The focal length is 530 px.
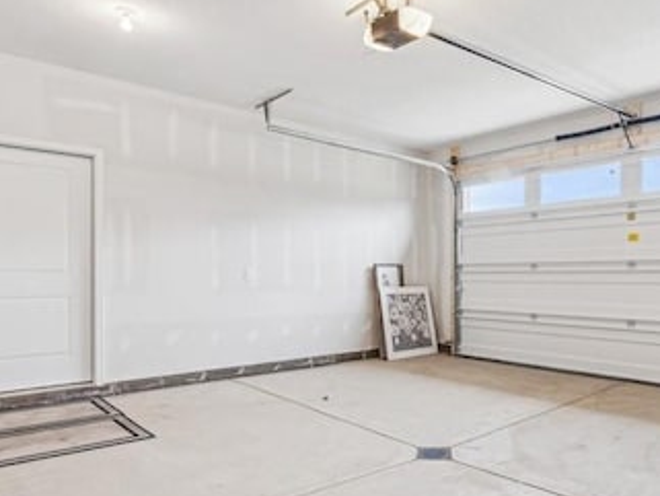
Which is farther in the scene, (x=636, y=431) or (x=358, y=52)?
(x=358, y=52)

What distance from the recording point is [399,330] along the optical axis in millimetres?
6621

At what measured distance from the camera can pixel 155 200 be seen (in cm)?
521

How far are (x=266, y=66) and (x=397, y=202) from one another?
2.96m

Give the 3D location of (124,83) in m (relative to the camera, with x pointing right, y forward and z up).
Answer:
(-1.72, 5.13, 1.43)

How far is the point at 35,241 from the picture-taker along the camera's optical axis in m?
4.76

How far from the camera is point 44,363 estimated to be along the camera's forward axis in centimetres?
473

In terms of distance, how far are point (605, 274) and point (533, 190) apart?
1336 millimetres

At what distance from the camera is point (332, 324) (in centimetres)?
626

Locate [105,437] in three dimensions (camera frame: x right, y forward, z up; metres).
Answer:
(-1.39, 3.65, -1.23)

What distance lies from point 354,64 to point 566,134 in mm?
2578

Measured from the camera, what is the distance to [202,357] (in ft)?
17.6

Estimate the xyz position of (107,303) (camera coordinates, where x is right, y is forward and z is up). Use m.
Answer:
(-1.84, 4.96, -0.50)

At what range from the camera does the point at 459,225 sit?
21.9 feet

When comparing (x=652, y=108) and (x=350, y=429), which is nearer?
(x=350, y=429)

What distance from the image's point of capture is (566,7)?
3210mm

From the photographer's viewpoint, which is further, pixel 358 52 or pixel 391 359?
pixel 391 359

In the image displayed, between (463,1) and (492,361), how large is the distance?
168 inches

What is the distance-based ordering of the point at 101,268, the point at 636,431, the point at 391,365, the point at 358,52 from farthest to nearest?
1. the point at 391,365
2. the point at 101,268
3. the point at 358,52
4. the point at 636,431

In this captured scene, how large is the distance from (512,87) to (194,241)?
10.9 feet

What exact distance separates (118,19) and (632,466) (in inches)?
168

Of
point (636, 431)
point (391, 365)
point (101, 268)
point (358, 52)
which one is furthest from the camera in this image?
point (391, 365)

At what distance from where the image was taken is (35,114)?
4.79 m
